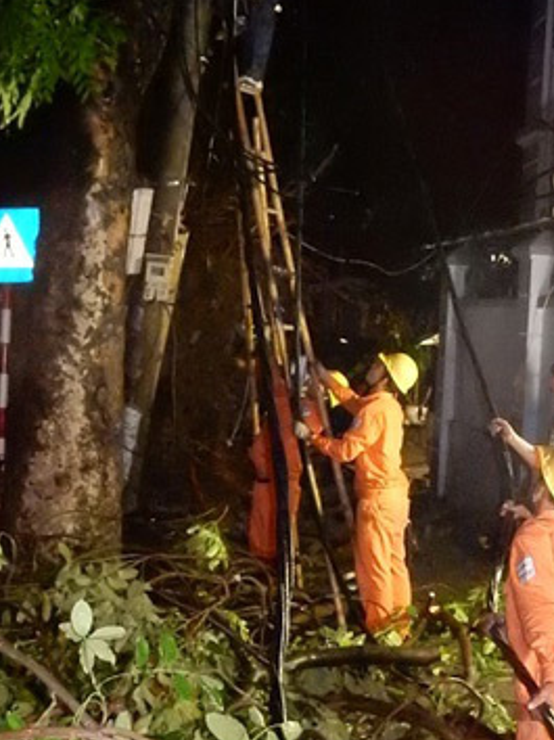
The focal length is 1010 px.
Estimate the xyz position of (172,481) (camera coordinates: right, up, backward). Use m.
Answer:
(-1.00, -1.08, -9.91)

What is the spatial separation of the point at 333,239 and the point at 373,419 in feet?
31.3

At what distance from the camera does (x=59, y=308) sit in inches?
185

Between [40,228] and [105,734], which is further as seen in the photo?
[40,228]

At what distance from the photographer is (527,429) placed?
10.3 m

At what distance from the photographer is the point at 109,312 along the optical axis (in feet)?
15.7

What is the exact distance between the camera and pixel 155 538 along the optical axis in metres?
7.66

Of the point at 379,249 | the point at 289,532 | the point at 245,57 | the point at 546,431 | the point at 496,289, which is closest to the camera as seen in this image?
the point at 289,532

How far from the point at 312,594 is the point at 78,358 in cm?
257

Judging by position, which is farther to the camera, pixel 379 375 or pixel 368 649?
pixel 379 375

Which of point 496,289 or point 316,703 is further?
point 496,289

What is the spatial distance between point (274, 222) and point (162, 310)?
112 cm

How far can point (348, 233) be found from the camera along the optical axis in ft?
52.4

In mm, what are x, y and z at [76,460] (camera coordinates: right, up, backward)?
(-914, -418, -4737)

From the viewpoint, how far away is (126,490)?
6.95 m

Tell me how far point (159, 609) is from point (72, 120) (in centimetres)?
224

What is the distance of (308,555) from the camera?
350 inches

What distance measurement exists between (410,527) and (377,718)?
658 centimetres

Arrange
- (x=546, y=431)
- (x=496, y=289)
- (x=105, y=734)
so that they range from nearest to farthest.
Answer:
(x=105, y=734), (x=546, y=431), (x=496, y=289)

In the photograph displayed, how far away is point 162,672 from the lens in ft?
10.7

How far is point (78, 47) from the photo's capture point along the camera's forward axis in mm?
4364

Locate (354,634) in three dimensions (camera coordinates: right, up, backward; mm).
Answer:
(462, -1571, -5971)

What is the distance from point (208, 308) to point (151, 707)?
8419mm
